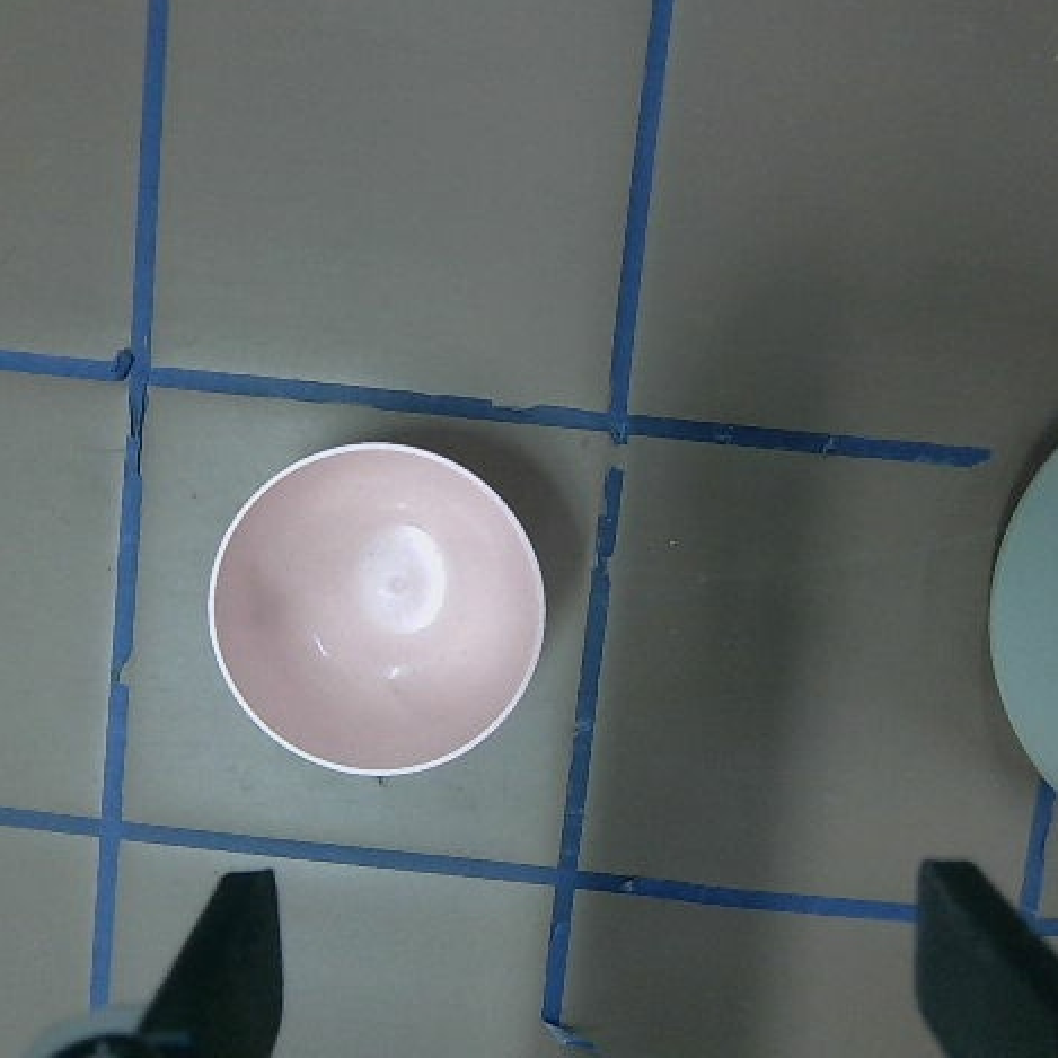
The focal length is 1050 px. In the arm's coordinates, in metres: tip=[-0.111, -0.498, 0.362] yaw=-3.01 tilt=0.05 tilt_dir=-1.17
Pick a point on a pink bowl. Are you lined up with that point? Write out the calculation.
Pink bowl: pixel (375, 596)
Where the gripper would land: (549, 586)
Error right in the image ≈ -0.086 m
Error up in the image ≈ -0.003 m
Image right, in the arm's axes = (cos(yaw), sin(yaw)) = (cos(-3.01), sin(-3.01)) = (-0.991, -0.131)
Image up, in the arm's axes = (-sin(yaw), cos(yaw)) = (0.131, -0.991)
Move = error right * image right + error up * image up = -0.086 * (-0.991, -0.131) + (-0.003) * (0.131, -0.991) = (0.085, 0.014) m
New position = tip + move = (-0.111, -0.498) + (0.085, 0.014) = (-0.026, -0.484) m
Length of the move = sqrt(0.085^2 + 0.014^2) = 0.086 m
Lined up (within 0.02 m)? 0.086 >= 0.02, so no
